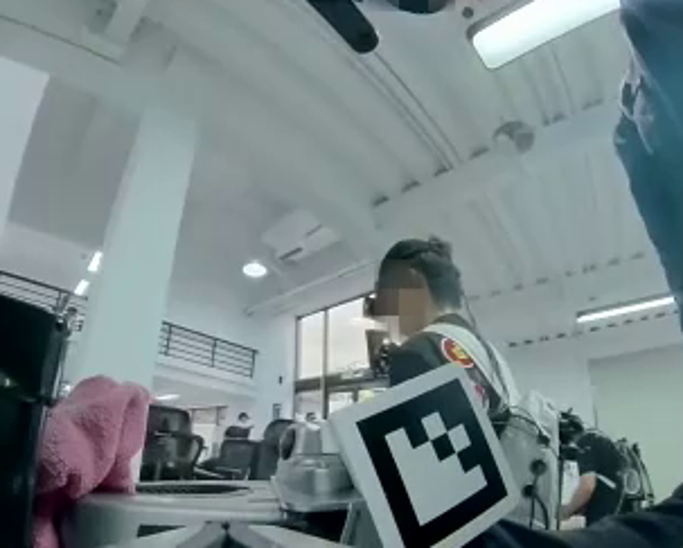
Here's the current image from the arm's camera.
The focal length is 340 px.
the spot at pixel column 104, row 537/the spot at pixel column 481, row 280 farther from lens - the spot at pixel column 481, row 280
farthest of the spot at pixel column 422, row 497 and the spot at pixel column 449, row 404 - the spot at pixel column 449, row 404
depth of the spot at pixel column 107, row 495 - 3.9 inches
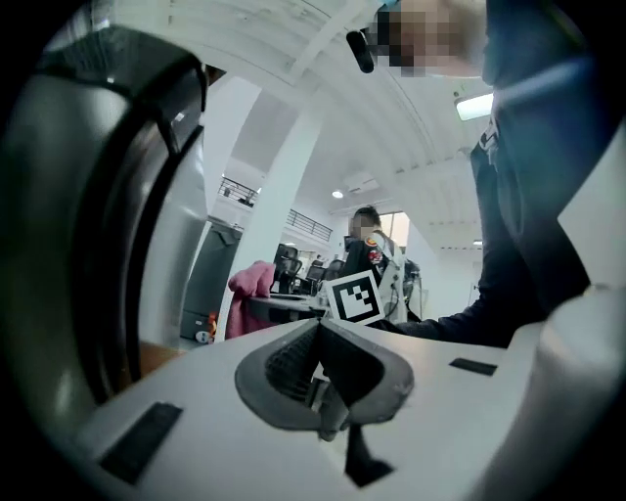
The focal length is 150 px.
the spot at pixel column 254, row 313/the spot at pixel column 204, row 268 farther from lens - the spot at pixel column 204, row 268
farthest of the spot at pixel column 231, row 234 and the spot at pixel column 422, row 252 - the spot at pixel column 422, row 252
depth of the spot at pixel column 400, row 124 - 49.6 inches
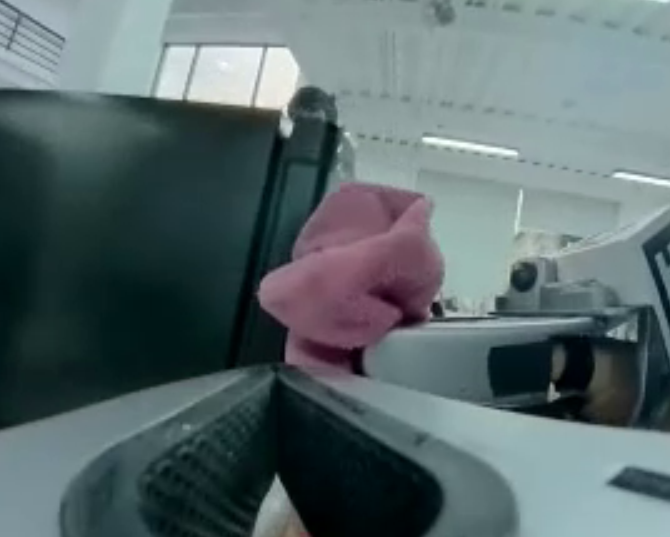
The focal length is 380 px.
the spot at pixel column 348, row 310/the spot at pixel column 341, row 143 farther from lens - the spot at pixel column 341, row 143
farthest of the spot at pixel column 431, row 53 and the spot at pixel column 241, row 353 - the spot at pixel column 431, row 53
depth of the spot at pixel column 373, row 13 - 92.4 inches
